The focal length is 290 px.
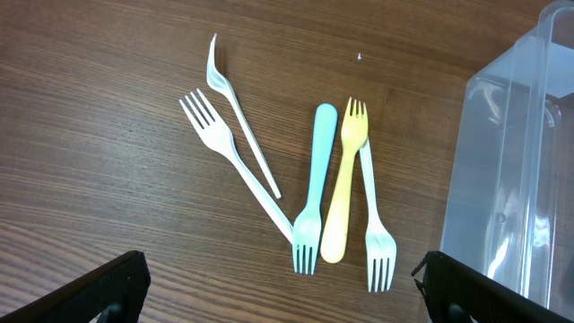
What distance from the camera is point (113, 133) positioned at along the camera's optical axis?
264mm

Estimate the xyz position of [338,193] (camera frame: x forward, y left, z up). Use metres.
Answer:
(0.271, -0.047, -0.029)

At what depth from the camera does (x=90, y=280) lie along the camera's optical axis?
7.1 centimetres

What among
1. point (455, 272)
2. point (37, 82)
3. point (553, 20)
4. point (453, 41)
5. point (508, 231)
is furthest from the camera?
point (453, 41)

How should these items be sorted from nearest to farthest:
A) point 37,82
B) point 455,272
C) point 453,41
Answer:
point 455,272 < point 37,82 < point 453,41

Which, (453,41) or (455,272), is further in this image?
(453,41)

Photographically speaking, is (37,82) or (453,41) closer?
(37,82)

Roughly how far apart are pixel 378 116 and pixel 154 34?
0.241m

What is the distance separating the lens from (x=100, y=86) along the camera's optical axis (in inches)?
10.73

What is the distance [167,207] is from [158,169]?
0.036m

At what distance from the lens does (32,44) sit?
0.901 ft

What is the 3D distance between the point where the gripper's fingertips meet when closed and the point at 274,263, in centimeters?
16.9

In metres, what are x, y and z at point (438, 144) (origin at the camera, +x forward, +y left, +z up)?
(0.297, -0.154, 0.018)

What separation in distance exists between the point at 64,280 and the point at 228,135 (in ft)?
0.590

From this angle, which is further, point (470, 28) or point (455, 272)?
point (470, 28)

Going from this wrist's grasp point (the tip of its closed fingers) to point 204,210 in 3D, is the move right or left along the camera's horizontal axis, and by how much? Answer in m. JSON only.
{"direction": "left", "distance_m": 0.073}

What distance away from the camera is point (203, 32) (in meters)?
0.296

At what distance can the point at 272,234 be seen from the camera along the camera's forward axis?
26.0 cm

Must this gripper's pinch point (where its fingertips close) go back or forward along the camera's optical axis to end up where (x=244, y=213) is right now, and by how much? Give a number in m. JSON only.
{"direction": "forward", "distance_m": 0.166}

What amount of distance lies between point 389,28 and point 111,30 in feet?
0.955

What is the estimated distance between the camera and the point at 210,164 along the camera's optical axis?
0.267 metres

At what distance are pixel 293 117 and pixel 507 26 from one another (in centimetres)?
28.5

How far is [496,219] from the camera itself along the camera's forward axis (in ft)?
0.726

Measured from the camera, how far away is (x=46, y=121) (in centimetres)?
26.0

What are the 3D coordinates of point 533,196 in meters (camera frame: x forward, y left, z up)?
(0.189, -0.161, -0.023)

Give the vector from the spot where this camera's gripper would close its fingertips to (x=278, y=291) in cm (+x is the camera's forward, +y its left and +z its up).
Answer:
(15.5, 0.7, -7.7)

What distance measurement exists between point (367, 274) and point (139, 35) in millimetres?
317
